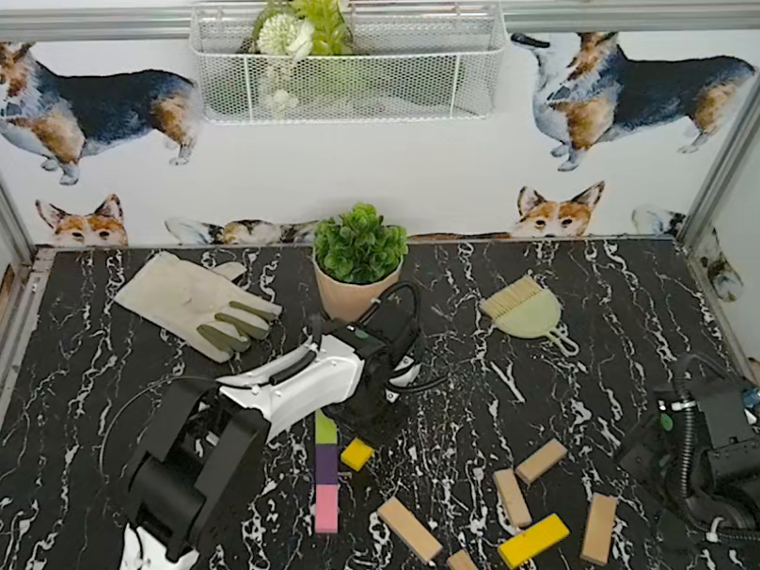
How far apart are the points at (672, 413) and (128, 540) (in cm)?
48.1
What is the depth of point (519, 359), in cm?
109.0
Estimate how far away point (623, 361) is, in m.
1.088
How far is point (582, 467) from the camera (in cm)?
97.1
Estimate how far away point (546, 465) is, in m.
0.962
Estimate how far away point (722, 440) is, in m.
0.576
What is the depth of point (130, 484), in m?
0.593
